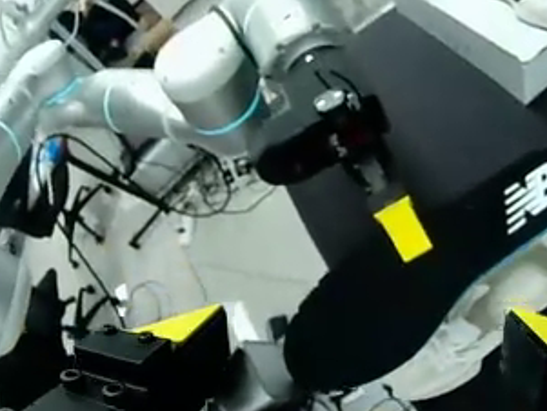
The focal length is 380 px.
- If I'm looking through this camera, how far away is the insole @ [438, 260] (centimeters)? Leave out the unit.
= 23.3
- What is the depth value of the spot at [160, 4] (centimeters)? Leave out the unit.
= 316.0
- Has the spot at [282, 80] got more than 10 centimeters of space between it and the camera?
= yes
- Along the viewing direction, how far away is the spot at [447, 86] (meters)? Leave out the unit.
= 0.586
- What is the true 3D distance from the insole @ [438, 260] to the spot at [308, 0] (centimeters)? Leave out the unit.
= 25.5
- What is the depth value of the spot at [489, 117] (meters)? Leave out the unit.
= 0.522
